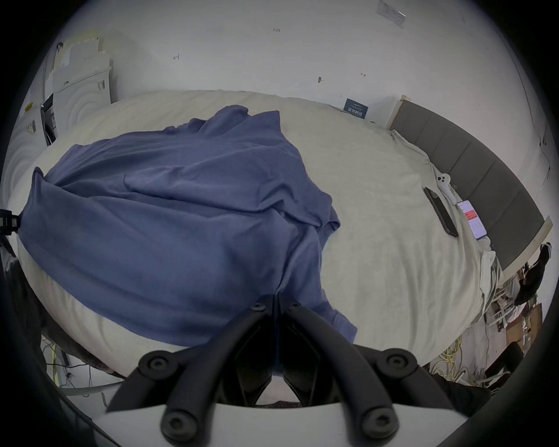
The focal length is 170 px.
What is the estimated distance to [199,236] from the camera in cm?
13.7

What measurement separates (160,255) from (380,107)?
142.1 cm

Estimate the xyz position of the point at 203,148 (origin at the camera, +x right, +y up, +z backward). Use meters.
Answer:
(-0.111, 0.110, -0.211)

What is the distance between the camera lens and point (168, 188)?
0.152 m

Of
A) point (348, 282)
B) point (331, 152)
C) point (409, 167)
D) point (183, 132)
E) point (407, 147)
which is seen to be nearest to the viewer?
point (348, 282)

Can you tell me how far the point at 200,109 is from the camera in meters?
0.354

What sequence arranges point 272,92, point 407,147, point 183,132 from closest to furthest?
point 183,132 < point 407,147 < point 272,92

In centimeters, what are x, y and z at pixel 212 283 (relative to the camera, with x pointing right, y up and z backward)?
(-5.4, -4.7, -12.1)

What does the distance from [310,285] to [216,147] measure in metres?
0.220

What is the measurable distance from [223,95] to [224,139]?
1.874ft

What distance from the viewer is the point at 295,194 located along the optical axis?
183mm

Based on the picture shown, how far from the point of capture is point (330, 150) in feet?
1.028

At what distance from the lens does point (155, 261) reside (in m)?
0.114

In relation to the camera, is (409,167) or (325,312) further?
(409,167)

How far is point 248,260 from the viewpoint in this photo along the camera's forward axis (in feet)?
0.447

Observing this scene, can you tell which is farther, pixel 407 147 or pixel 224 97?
pixel 407 147

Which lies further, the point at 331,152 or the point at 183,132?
the point at 331,152

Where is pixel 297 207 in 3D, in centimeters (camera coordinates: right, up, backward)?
(1.9, 1.8, -17.8)

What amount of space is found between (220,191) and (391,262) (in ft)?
0.691

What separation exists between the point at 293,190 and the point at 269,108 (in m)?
0.425

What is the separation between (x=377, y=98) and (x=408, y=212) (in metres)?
1.127

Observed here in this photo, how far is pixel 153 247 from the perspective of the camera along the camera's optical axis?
12.0 centimetres

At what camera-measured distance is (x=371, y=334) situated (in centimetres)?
11.4
